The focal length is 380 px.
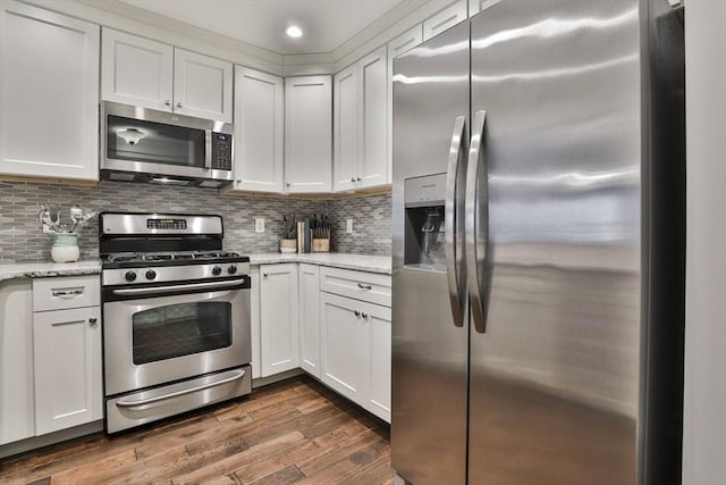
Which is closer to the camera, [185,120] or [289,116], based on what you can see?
[185,120]

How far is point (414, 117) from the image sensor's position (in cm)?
145

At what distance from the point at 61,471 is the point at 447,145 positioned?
2.22 meters

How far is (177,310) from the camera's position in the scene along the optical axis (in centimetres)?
222

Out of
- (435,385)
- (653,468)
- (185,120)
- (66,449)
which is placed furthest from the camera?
(185,120)

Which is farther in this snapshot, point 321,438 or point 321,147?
point 321,147

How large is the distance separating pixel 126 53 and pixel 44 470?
2266 millimetres

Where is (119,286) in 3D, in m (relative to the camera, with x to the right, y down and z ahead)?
(-1.30, 0.24, 2.01)

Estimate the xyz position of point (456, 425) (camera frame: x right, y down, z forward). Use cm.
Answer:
(32, 63, 130)

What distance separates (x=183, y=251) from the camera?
2.65 metres

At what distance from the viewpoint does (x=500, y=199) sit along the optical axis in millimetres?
1140

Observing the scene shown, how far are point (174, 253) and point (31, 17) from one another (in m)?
1.47

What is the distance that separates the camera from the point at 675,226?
969mm

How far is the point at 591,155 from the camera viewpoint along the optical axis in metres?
0.93

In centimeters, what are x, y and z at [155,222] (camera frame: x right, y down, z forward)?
(-141, -14, 256)

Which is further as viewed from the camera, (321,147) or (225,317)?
(321,147)

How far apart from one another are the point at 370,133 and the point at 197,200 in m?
1.39

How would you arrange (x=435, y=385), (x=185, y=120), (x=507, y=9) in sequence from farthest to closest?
(x=185, y=120)
(x=435, y=385)
(x=507, y=9)

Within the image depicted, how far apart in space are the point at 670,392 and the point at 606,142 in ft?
2.22

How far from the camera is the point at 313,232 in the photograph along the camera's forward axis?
3.24m

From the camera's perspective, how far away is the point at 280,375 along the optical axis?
8.97ft

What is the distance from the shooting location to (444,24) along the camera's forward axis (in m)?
2.02

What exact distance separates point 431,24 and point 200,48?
5.12 ft
